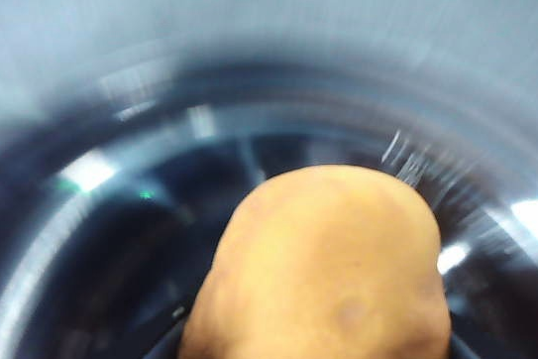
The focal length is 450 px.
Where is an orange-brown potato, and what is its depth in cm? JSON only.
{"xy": [318, 311], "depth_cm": 9.1}
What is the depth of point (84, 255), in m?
0.18
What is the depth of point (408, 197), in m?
0.11
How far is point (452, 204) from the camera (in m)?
0.17
